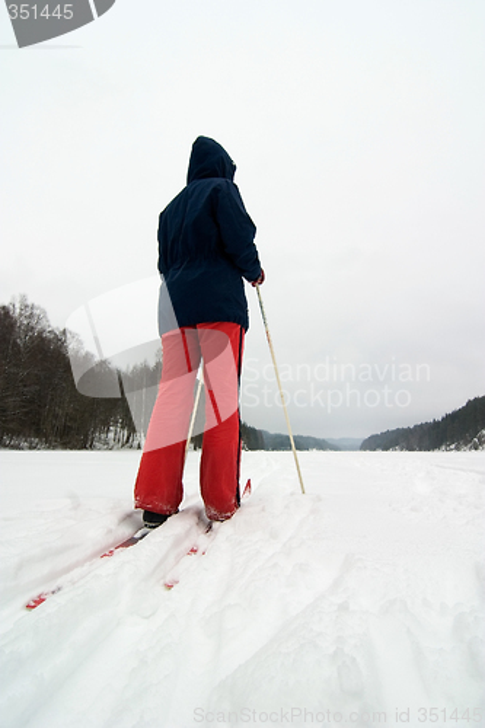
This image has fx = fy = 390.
Need the bigger of the person skiing located at (201, 335) and the blue hooded jacket located at (207, 245). Use a full sentence.
Looking at the person skiing located at (201, 335) and the blue hooded jacket located at (207, 245), the one that is larger in reality is the person skiing.

If you stretched a string from the person skiing located at (201, 335) straight to the blue hooded jacket located at (207, 245), how long would it be? Use a full sentence.
As the crow flies, the person skiing located at (201, 335) to the blue hooded jacket located at (207, 245) is 0.4 metres.

Quick one: is the red ski pant located at (178, 420) under 0.6 metres wide? True or false?
true

0.57 metres wide hole, the blue hooded jacket located at (207, 245) pass or not
True or false?
true

Quick one: is the jacket sleeve located at (238, 232) under 0.09 metres wide? True or false?
false

From the camera, how far is the blue hooded jacket located at (207, 245)? Use a full sentence.
Judging by eye, the blue hooded jacket located at (207, 245) is 1.8 metres from the camera.

